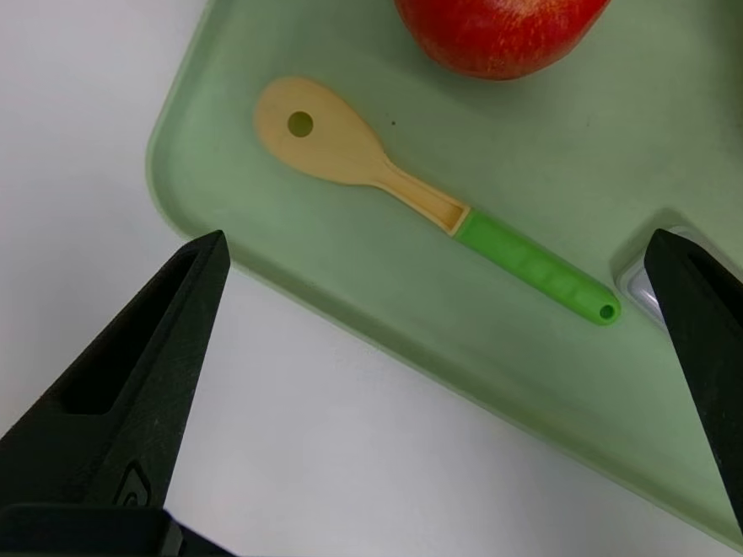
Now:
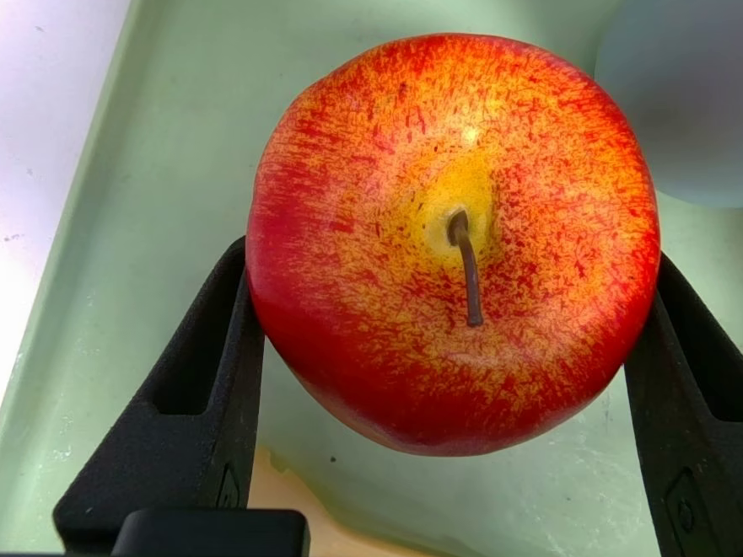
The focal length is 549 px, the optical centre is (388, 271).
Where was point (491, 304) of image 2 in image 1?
out of view
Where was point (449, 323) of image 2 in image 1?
out of view
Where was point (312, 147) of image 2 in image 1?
out of view
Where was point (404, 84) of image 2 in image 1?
out of view
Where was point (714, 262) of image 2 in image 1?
[704, 23]
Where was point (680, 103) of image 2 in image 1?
out of view
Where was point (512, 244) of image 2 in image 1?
out of view
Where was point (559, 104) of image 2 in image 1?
out of view
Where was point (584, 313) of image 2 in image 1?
out of view
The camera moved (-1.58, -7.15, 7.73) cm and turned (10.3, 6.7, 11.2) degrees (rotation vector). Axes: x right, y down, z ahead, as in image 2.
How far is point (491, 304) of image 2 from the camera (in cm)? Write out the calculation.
Match in image 1: out of view, so can't triangulate
Depth by eye ≈ 8.2 cm
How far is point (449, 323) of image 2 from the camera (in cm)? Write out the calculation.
Match in image 1: out of view, so can't triangulate
Depth by eye ≈ 8.1 cm
